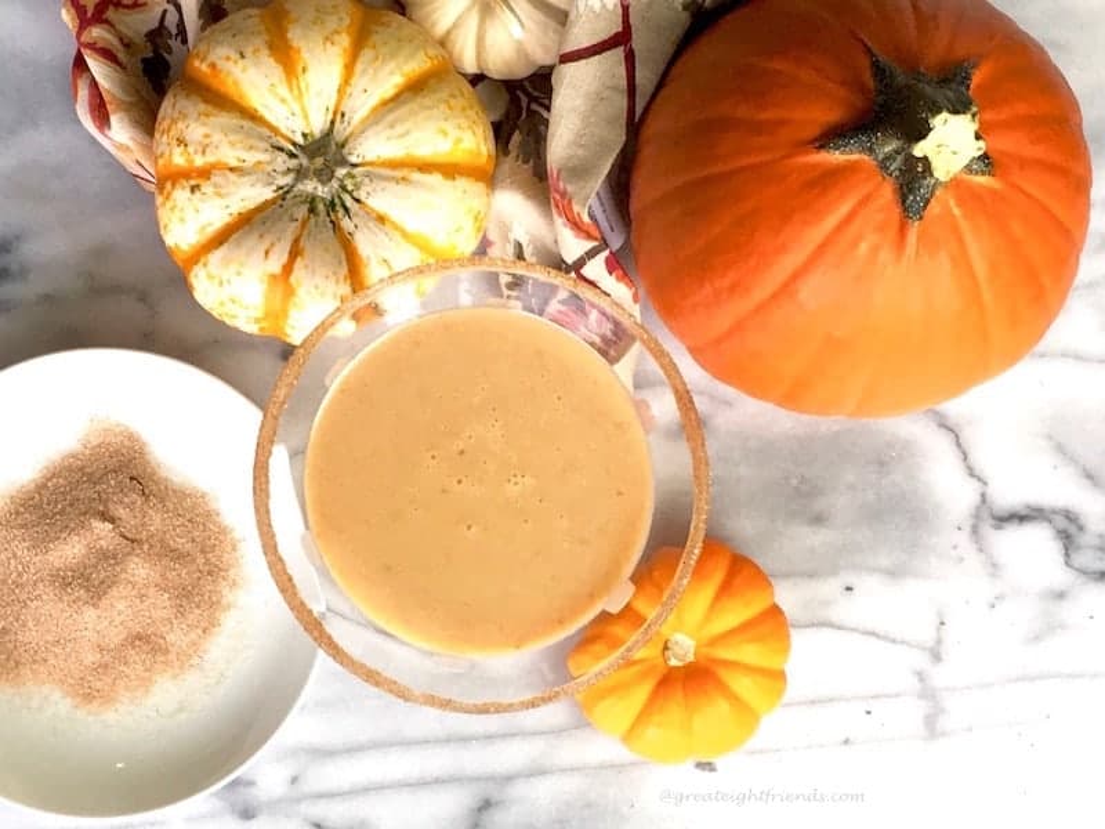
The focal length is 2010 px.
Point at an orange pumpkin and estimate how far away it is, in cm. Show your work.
Pixel: (689, 661)
Opposite edges: (620, 738), (767, 578)
Size in the image = sqrt((767 - 620)**2 + (738 - 578)**2) = 217 px
Real size ~ 6.9 cm
Distance = focal length * real size / size in the image = 2010 * 6.9 / 217 = 63.9 cm
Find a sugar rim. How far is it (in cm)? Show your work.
Pixel: (282, 406)
Opposite edges: (257, 502), (709, 464)
Size in the image = sqrt((709 - 257)**2 + (502 - 464)**2) = 454 px
Real size ~ 13.3 cm
Distance = focal length * real size / size in the image = 2010 * 13.3 / 454 = 58.9 cm
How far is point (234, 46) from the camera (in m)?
0.590
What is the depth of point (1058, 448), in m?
0.674
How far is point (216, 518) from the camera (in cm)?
65.5
